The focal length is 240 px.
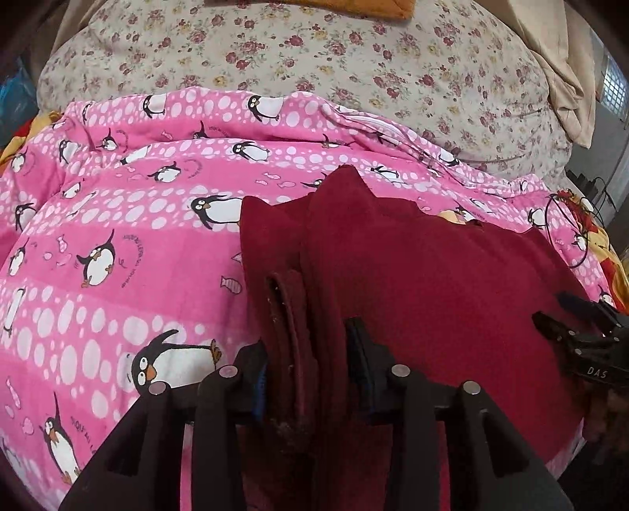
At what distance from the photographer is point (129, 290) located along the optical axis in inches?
4.73

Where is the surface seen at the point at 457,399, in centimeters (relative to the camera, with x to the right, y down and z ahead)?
(5.0, 4.7, 6.3)

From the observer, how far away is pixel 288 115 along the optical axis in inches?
11.70

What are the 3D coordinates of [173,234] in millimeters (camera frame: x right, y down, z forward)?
(-105, -22, 158)

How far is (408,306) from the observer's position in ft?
0.443

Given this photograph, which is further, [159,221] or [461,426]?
[159,221]

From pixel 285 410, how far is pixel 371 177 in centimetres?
28.1

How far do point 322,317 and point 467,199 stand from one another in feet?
1.170

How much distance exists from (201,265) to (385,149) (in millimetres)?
324

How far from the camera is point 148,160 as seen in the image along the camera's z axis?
0.245m

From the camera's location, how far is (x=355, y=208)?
0.527 feet

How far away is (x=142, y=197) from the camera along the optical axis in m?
0.188

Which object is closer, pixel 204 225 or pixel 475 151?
pixel 204 225

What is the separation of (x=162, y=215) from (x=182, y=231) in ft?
0.109

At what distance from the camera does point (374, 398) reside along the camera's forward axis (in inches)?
2.73

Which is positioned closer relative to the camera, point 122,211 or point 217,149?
point 122,211

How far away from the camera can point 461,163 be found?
36.0 cm

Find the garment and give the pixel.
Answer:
[298, 283]
